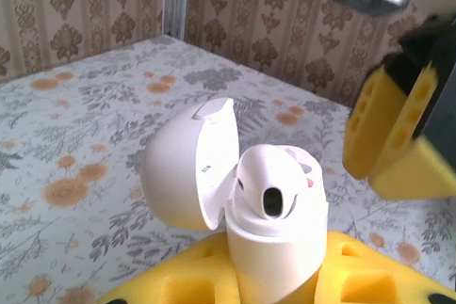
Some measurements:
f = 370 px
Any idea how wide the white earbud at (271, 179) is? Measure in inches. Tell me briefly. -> Close to 0.5 inches.
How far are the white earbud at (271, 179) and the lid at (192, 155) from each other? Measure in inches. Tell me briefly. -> Around 0.6 inches, point to point.
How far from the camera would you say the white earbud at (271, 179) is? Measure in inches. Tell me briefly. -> About 2.6 inches from the camera.
